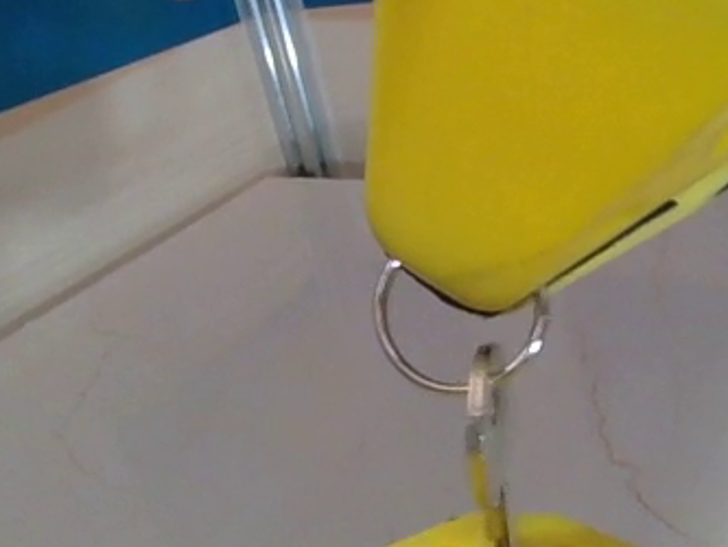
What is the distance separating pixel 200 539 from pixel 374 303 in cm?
18.3

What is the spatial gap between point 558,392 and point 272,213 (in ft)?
1.166

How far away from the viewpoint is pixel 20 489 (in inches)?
16.88

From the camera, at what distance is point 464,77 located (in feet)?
0.206

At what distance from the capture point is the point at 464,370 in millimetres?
422

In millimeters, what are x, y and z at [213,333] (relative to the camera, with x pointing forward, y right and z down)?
(524, -86, 35)

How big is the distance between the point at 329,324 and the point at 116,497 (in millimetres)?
149

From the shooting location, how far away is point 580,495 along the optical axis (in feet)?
1.062

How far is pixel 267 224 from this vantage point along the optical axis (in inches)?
26.37

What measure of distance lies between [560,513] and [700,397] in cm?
8.7

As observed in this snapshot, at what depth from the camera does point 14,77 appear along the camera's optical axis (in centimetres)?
60.8

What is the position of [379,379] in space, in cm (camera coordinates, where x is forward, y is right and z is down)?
(43.4, 0.9, 5.2)

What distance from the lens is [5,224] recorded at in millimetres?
610

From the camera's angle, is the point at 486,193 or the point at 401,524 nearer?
the point at 486,193

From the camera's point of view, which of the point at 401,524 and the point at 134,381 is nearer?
the point at 401,524

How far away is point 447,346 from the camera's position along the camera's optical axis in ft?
1.462

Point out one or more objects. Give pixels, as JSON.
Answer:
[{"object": "metal key ring", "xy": [455, 342]}, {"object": "small key", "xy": [492, 471]}]

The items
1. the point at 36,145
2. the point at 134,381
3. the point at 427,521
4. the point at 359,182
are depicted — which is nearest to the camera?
the point at 427,521
